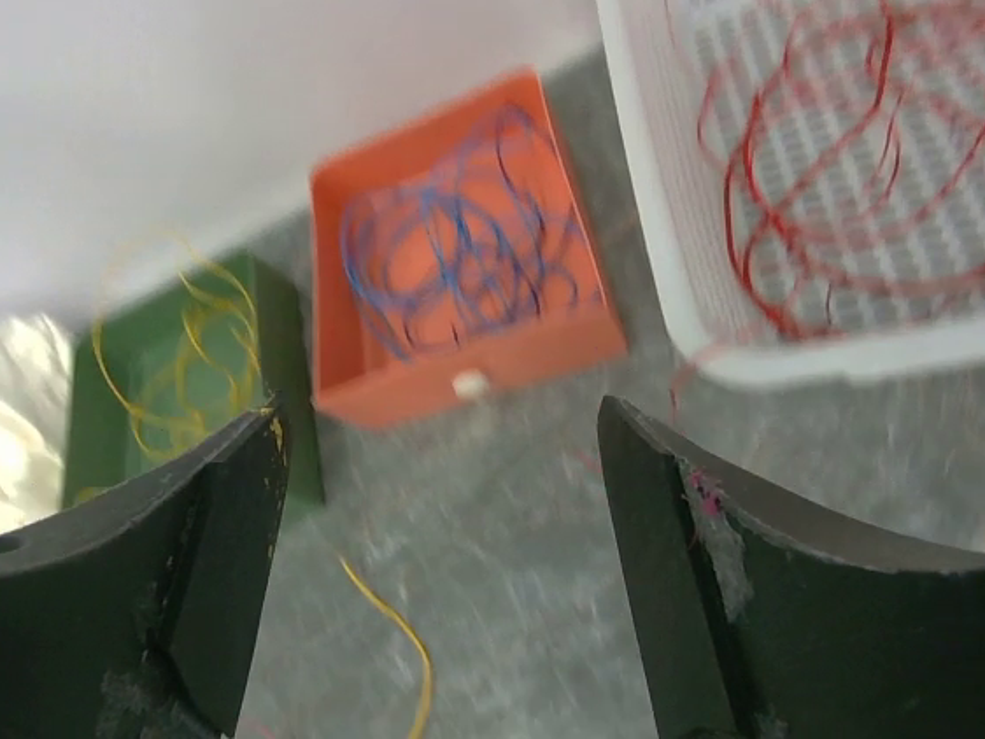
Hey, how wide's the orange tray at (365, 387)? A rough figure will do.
~190 millimeters
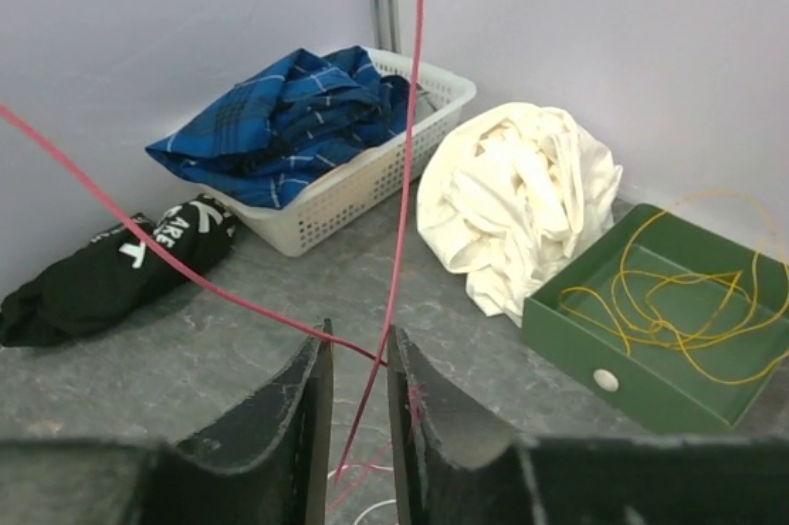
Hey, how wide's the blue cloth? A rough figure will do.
~126 millimeters
